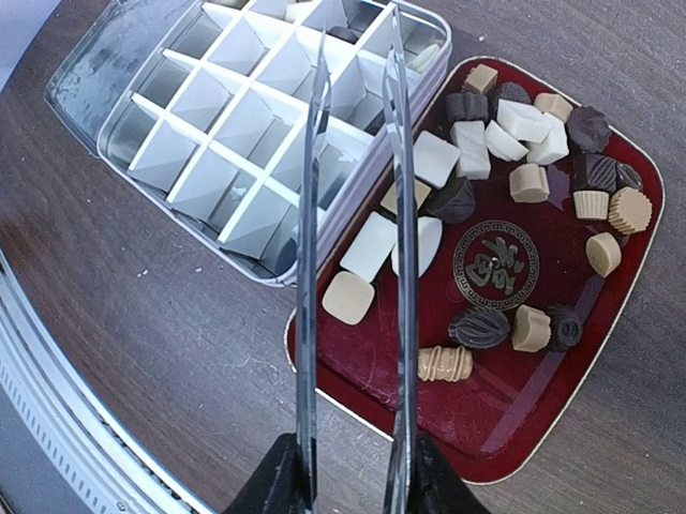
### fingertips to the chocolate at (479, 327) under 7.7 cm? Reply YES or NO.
NO

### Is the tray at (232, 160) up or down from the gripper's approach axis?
In the gripper frame, the vertical direction toward the tray at (232, 160) is up.

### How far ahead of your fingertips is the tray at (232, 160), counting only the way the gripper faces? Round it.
Roughly 13 cm ahead of the tips.

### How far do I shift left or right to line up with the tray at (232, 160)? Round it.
Approximately 7 cm left.

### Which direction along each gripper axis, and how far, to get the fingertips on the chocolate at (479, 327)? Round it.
Move the gripper 7 cm right, 3 cm down and 10 cm forward.

